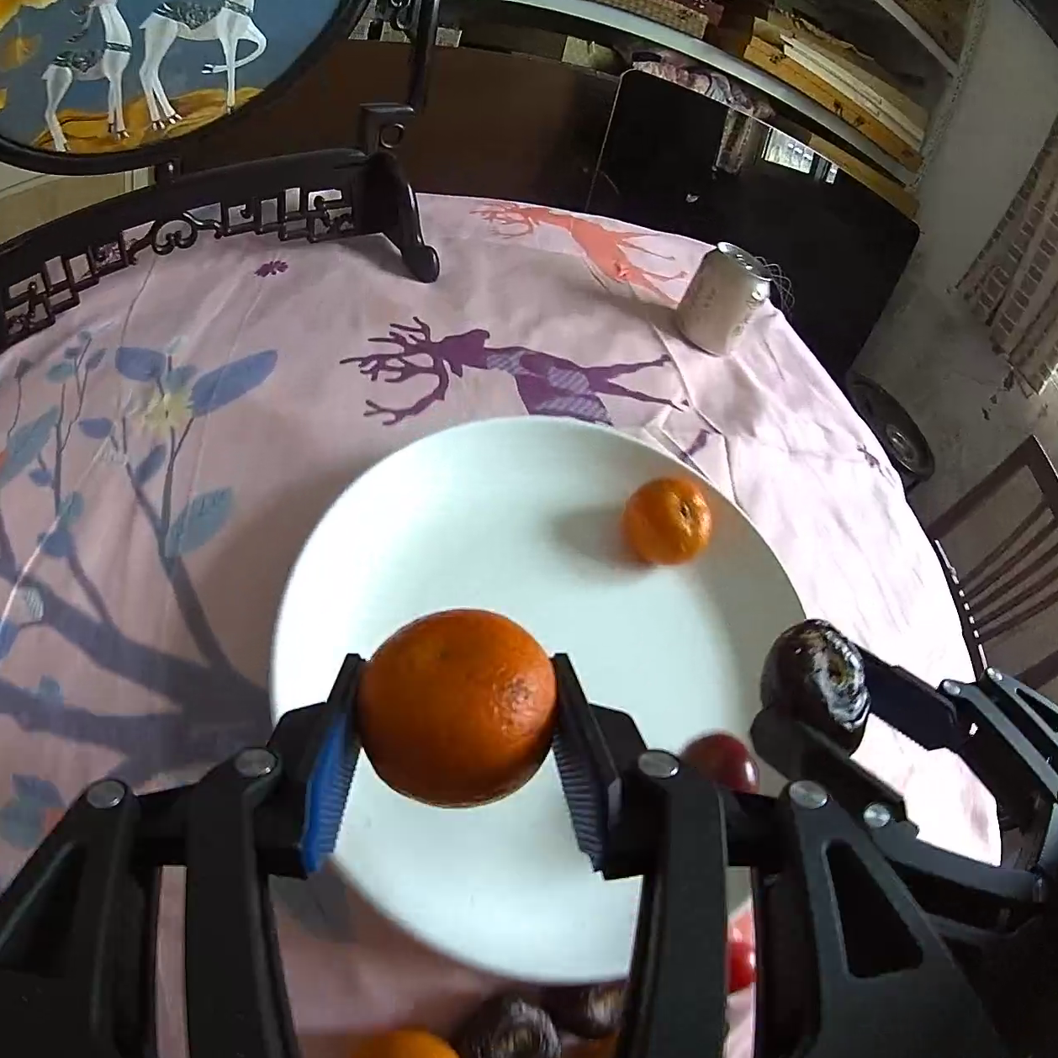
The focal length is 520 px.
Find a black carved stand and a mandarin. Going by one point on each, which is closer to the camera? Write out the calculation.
Black carved stand: at (344, 187), depth ≈ 34.2 cm
Mandarin: at (456, 700), depth ≈ 9.3 cm
Depths: 9.3 < 34.2
Answer: mandarin
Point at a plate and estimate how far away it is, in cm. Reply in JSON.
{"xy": [498, 514], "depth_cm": 25.0}
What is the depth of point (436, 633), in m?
0.105
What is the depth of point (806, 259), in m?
1.179
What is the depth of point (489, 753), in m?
0.090
